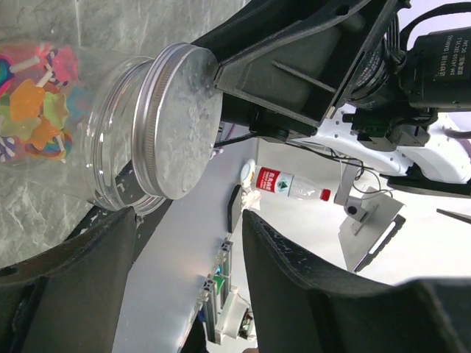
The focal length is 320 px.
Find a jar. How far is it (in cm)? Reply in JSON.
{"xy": [94, 119], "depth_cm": 14.0}
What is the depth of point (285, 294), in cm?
7.4
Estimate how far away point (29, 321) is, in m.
0.059
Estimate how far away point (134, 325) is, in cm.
44.4
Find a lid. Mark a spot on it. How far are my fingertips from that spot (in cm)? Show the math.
Where the fingertips would meet: pixel (187, 215), depth ≈ 14.9 cm
Lid: pixel (179, 104), depth ≈ 15.4 cm
Forward = object depth - fingertip depth = 15.4 - 14.9 = 0.5 cm
Right of the fingertips ≈ -0.4 cm
Down from the fingertips ≈ -5.3 cm
Straight-line distance = √(forward² + right² + down²) = √(0.5² + (-0.4)² + (-5.3)²) = 5.3 cm
